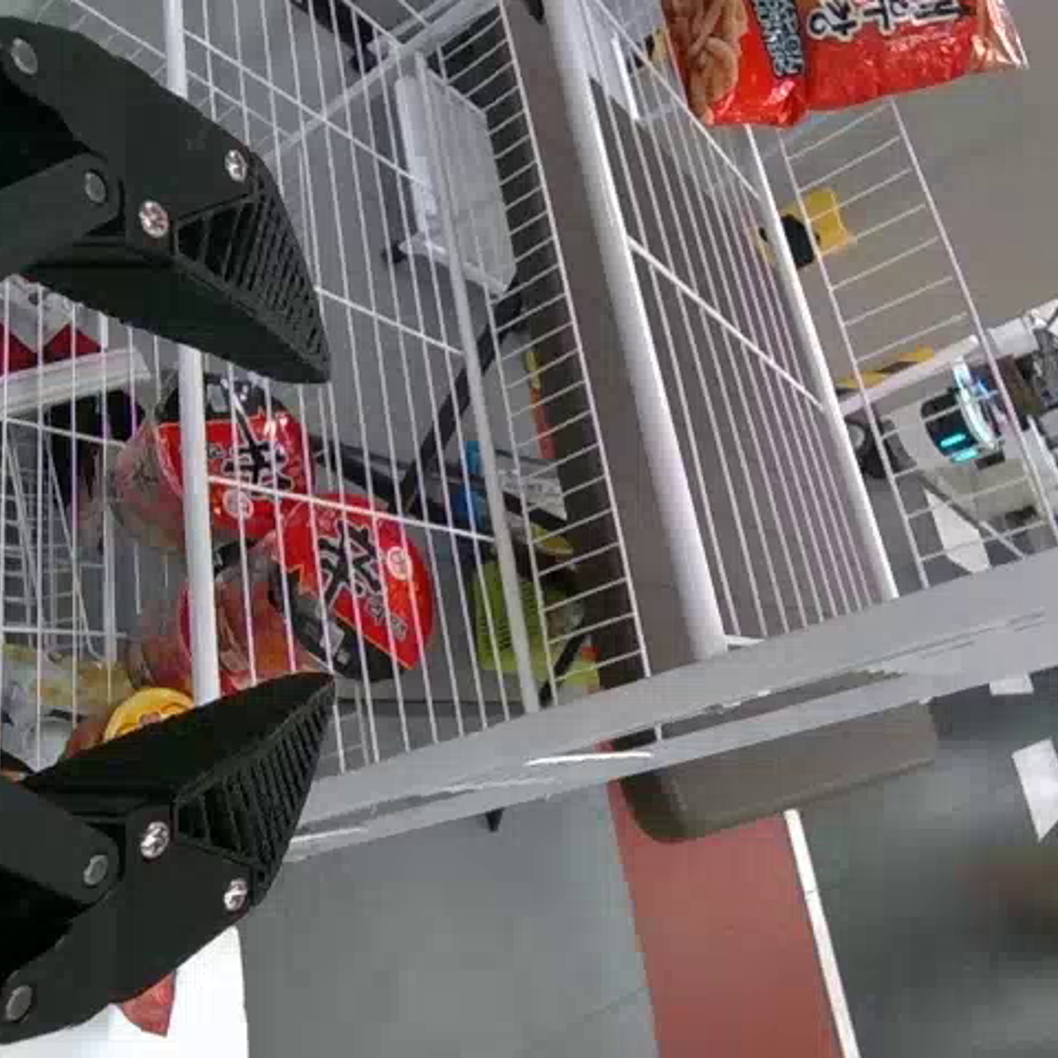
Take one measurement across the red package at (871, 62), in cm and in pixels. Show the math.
Actual size ≈ 21.2 cm
Edges: (677, 62), (1026, 62)
Size in pixels = 1026 - 677 = 349 px
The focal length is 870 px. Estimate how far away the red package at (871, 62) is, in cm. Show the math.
Distance = focal length * actual size / size in pixels = 870 * 21.2 / 349 = 52.8 cm
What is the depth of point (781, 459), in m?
0.437
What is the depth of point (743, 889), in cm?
218.3
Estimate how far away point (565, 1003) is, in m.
1.539
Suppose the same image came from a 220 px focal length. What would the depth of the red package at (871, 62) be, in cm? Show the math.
Distance = focal length * actual size / size in pixels = 220 * 21.2 / 349 = 13.4 cm
